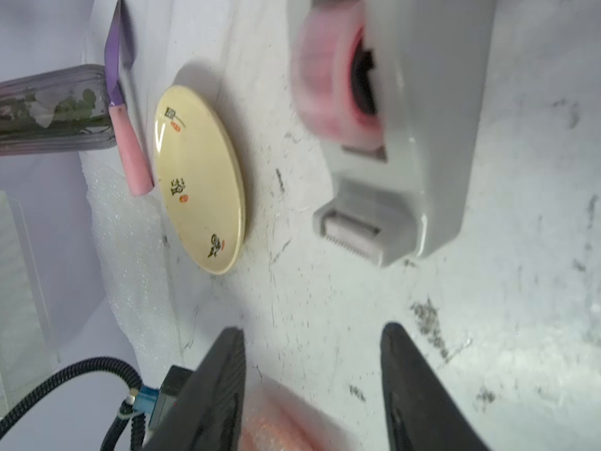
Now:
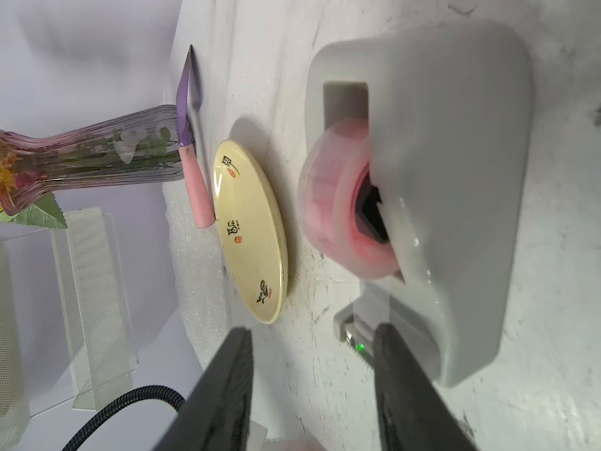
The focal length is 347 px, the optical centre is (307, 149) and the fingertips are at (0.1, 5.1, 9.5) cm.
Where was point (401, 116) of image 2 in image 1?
out of view
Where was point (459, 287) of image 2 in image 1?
[435, 153]
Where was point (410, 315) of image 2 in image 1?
[388, 198]
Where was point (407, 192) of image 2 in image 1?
[402, 47]
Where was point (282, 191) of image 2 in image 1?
[237, 132]
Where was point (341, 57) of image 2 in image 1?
out of view
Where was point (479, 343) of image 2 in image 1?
[447, 216]
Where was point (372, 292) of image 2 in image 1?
[348, 190]
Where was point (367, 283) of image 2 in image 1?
[343, 180]
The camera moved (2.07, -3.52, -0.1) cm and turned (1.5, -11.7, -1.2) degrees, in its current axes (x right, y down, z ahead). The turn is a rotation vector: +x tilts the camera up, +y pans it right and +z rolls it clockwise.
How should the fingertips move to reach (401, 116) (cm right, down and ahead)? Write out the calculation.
In image 1: out of view, so can't triangulate
Estimated depth ≈ 9.4 cm
Right of the camera = (x - centre x) × depth / focal length = (401 - 307) × 9.4 / 347 = 2.5 cm
Down from the camera = (y - centre y) × depth / focal length = (116 - 149) × 9.4 / 347 = -0.9 cm
Offset = (right, down, depth) - fingertips = (2.5, -0.9, 9.4) - (0.1, 5.1, 9.5) = (2.4, -6.0, -0.1) cm
Between the fingers? no
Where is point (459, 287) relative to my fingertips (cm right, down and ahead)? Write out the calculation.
In image 1: (435, 153)
Lens distortion: small, but non-square pixels can throw off triangulation
Estimated depth ≈ 11.2 cm
Right of the camera ≈ 4.9 cm
Down from the camera ≈ 4.1 cm
Offset = (right, down, depth) - fingertips = (4.9, 4.1, 11.2) - (0.1, 5.1, 9.5) = (4.8, -1.0, 1.7) cm
Between the fingers? no
